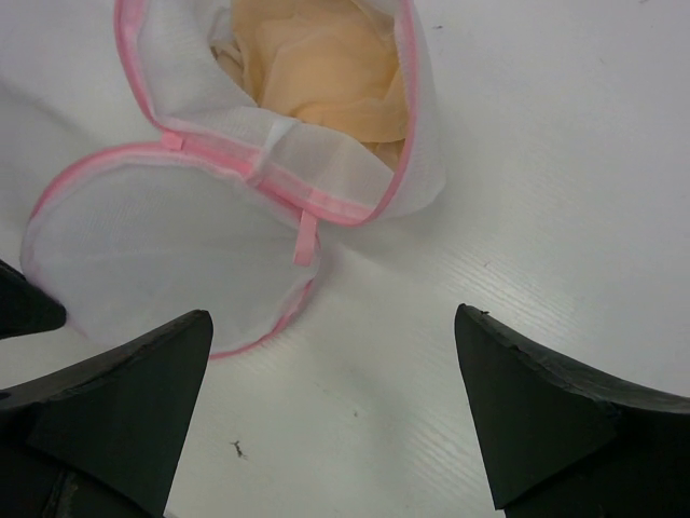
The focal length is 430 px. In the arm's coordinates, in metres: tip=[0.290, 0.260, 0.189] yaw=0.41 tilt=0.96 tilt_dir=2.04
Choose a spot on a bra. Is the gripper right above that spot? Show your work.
Bra: at (313, 59)
Going straight down, the gripper lands at: (359, 306)
Gap right in the picture: about -0.022 m
Gap up in the picture: about 0.150 m
Picture right, in the arm's axes = (cos(yaw), sin(yaw)) = (cos(0.41), sin(0.41)) = (0.917, 0.399)
Picture up, in the arm's axes = (-sin(yaw), cos(yaw)) = (-0.399, 0.917)
Move = gap right * picture right + gap up * picture up = -0.022 * (0.917, 0.399) + 0.150 * (-0.399, 0.917) = (-0.080, 0.129) m
New position = tip + move = (0.290, 0.260) + (-0.080, 0.129) = (0.210, 0.389) m
Distance to move = sqrt((-0.080)^2 + 0.129^2) = 0.152 m
Lined up (within 0.02 m)? 0.152 >= 0.02, so no
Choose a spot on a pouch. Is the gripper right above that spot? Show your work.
Pouch: at (323, 162)
Going straight down, the gripper lands at: (359, 306)
Gap right in the picture: about -0.013 m
Gap up in the picture: about 0.082 m
Picture right, in the arm's axes = (cos(yaw), sin(yaw)) = (cos(0.41), sin(0.41)) = (0.917, 0.399)
Picture up, in the arm's axes = (-sin(yaw), cos(yaw)) = (-0.399, 0.917)
Move = gap right * picture right + gap up * picture up = -0.013 * (0.917, 0.399) + 0.082 * (-0.399, 0.917) = (-0.045, 0.070) m
New position = tip + move = (0.290, 0.260) + (-0.045, 0.070) = (0.245, 0.330) m
Distance to move = sqrt((-0.045)^2 + 0.070^2) = 0.083 m
Lined up (within 0.02 m)? 0.083 >= 0.02, so no
